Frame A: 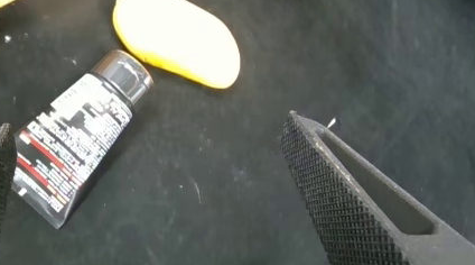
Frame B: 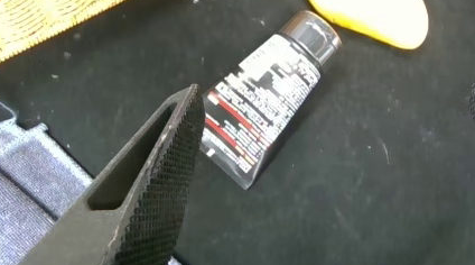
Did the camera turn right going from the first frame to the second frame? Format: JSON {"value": "no"}
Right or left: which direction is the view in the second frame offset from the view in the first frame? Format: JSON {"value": "left"}
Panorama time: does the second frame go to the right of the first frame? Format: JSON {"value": "no"}
